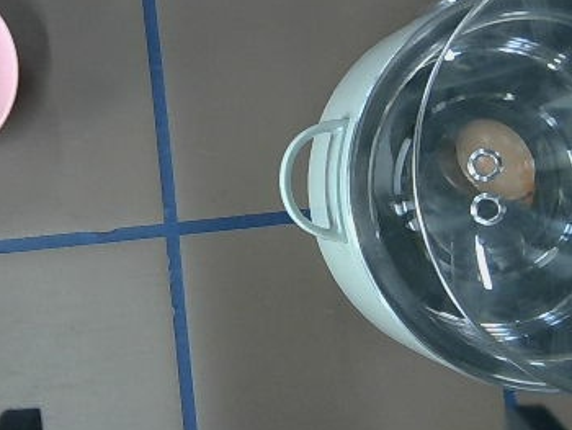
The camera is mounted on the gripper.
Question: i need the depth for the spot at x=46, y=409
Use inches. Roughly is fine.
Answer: Maybe 22 in.

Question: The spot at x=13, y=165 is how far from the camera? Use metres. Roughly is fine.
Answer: Somewhere near 0.54 m.

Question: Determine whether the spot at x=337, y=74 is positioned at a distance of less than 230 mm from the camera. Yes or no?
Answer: No

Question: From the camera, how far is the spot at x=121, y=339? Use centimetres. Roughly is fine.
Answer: Roughly 56 cm from the viewpoint.

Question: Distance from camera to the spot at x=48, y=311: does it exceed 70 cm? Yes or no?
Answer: No

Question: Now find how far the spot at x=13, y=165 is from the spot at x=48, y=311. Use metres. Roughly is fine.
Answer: About 0.11 m.

